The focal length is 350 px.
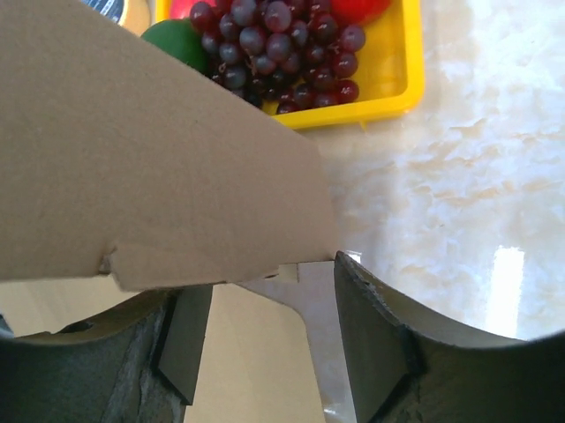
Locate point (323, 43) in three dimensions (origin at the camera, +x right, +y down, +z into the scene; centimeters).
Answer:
(3.3, -13.9, 27.9)

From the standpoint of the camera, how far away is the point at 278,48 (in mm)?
262

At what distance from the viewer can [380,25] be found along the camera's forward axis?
0.320 meters

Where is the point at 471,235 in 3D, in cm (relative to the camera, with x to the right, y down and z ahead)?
(15.6, 1.8, 28.4)

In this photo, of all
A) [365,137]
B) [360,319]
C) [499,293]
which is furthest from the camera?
[365,137]

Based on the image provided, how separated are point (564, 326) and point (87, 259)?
0.321m

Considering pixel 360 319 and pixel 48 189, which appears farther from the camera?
pixel 360 319

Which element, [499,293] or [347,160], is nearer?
[499,293]

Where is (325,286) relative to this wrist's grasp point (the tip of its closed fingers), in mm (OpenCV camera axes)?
(44, 48, 177)

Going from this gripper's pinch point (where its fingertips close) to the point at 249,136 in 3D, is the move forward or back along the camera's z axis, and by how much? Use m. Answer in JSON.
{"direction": "back", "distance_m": 0.022}

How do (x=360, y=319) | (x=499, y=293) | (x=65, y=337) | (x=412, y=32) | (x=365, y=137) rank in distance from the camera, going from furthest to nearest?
(x=365, y=137) → (x=499, y=293) → (x=412, y=32) → (x=360, y=319) → (x=65, y=337)

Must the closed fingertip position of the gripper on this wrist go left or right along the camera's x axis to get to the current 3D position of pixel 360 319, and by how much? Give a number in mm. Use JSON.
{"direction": "right", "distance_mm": 27}

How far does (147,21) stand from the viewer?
1.401 ft

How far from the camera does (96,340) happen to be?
0.198ft

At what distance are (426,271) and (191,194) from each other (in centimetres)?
25.3

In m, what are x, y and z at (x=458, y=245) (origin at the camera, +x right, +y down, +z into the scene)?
(0.147, 0.026, 0.287)

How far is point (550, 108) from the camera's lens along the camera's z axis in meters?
0.270

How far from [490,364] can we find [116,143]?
0.083 m

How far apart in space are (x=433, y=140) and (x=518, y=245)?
0.356 feet

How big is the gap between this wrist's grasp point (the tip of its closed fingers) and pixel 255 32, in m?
0.192

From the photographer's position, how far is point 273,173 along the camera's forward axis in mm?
135

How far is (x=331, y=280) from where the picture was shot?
324mm

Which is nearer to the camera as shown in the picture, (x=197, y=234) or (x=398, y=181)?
(x=197, y=234)

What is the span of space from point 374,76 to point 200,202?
27.8 centimetres

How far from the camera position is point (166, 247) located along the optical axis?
87mm

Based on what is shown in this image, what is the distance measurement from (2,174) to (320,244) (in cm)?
11.8

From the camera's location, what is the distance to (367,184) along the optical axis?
1.045 ft
